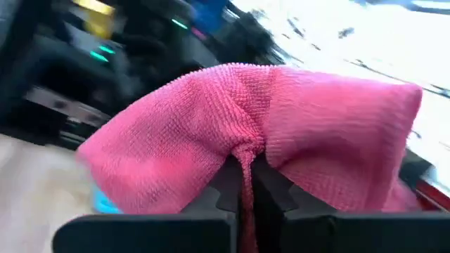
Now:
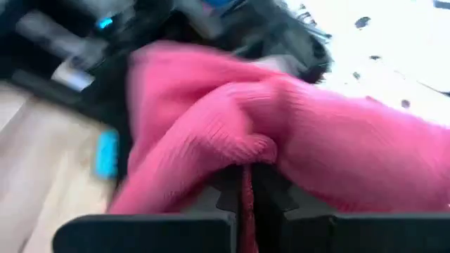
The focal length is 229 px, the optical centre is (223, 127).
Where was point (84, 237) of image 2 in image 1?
on the gripper
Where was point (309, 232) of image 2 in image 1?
on the gripper
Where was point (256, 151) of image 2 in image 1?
moved
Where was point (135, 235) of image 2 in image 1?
on the gripper
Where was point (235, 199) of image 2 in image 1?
on the gripper
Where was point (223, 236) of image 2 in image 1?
on the gripper
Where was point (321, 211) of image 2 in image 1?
on the gripper
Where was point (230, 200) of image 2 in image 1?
on the gripper
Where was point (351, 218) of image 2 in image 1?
on the gripper
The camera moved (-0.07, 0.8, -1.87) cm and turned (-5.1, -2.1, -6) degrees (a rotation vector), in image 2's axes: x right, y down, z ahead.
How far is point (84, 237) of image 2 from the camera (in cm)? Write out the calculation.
Match in image 1: it moves with the camera, so can't triangulate
Depth by eye ~ 3.5 cm
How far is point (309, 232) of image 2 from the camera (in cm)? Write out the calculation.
Match in image 1: it moves with the camera, so can't triangulate
Depth by eye ~ 4.5 cm
